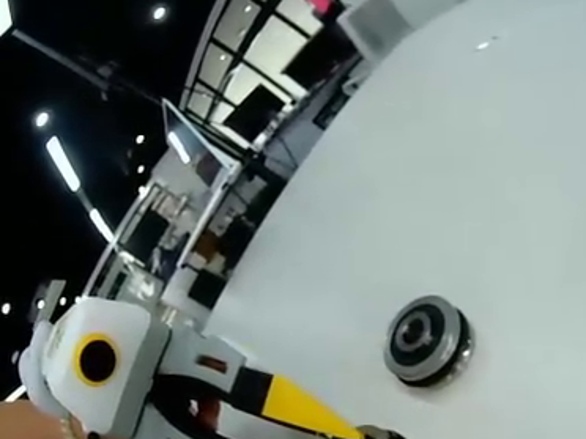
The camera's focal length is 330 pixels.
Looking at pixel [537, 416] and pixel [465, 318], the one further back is pixel [465, 318].
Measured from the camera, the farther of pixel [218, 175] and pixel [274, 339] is pixel [218, 175].
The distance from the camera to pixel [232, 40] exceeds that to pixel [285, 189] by 3.14 m.
